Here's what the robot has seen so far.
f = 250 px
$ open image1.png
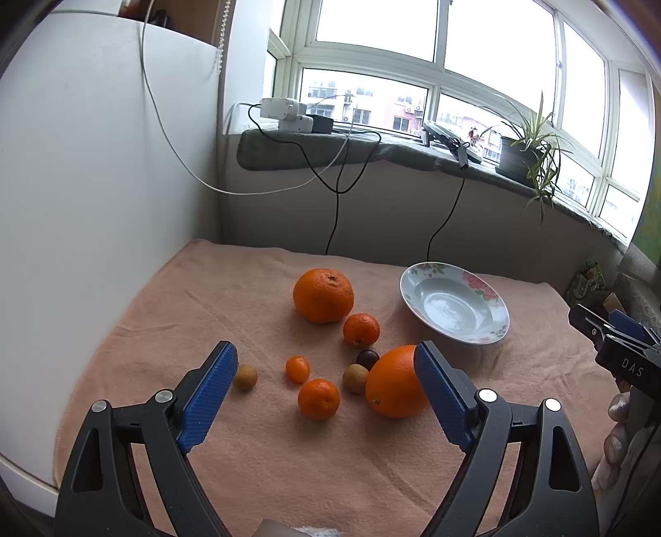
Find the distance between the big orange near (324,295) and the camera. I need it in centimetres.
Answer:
28.5 centimetres.
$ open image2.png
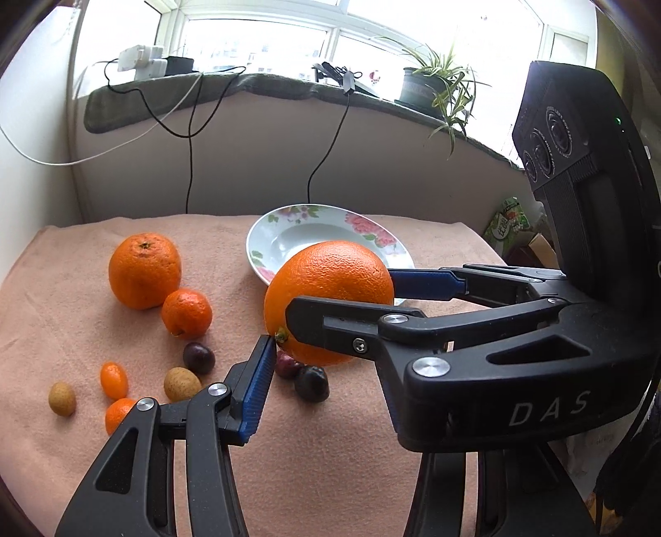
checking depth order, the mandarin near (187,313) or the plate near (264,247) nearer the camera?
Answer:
The mandarin.
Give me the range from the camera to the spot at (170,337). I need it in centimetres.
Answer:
17.5 centimetres.
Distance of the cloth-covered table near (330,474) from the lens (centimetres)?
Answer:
12.7 centimetres.
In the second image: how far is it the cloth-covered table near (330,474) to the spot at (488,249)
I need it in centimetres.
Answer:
47.4 centimetres.
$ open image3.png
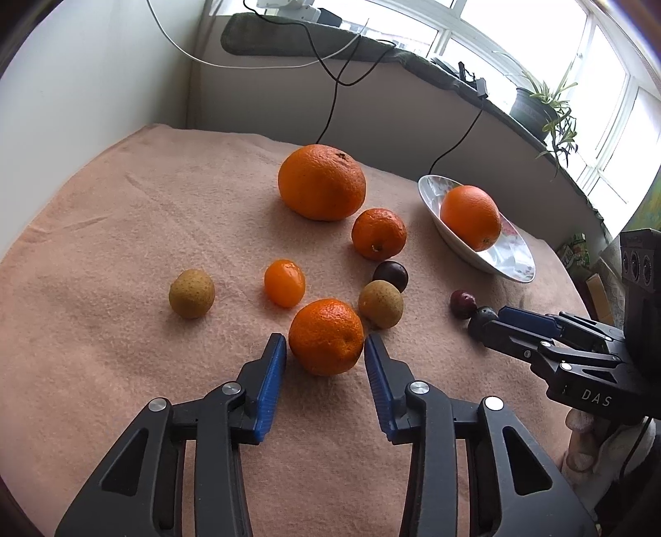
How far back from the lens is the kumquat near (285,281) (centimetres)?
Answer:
13.9 centimetres.
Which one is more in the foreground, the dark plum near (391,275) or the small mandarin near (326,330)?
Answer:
The small mandarin.
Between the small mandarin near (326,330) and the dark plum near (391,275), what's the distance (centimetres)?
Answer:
7.8 centimetres.
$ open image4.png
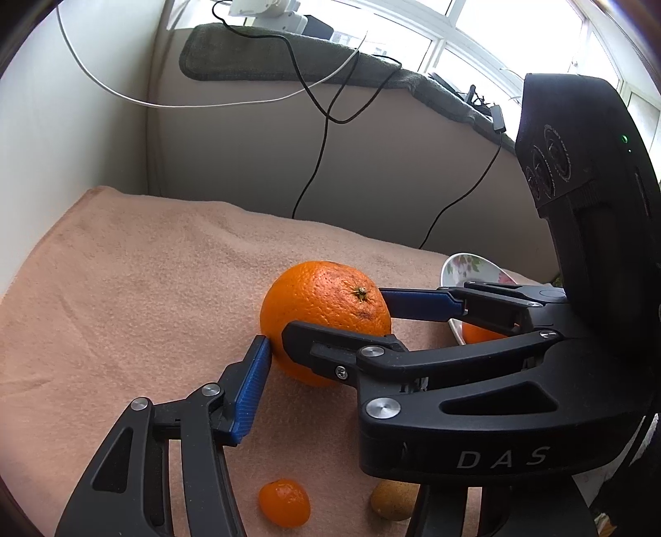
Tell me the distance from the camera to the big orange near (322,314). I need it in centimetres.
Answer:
11.2 centimetres.
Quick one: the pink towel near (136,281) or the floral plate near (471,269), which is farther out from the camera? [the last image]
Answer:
The floral plate.
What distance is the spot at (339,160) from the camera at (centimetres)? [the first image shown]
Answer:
46.9 centimetres.
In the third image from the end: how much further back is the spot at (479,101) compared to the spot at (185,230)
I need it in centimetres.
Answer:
88.5 centimetres.
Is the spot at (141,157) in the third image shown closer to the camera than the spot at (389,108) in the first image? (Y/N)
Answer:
Y.
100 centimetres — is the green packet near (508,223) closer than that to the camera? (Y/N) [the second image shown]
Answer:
Y.
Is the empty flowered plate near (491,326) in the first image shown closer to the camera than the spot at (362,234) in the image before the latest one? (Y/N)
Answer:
N.
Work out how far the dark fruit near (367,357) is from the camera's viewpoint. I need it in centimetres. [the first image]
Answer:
25.1 centimetres.
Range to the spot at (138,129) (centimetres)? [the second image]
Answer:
28.5 centimetres.
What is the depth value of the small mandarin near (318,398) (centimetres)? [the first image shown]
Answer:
19.2 centimetres.
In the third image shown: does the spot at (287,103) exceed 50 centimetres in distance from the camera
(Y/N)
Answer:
N.
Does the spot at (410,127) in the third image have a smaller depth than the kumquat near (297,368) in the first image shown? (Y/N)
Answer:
N.
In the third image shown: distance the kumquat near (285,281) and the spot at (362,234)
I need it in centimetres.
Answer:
6.9 centimetres.
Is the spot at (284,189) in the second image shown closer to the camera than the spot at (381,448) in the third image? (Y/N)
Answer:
N.
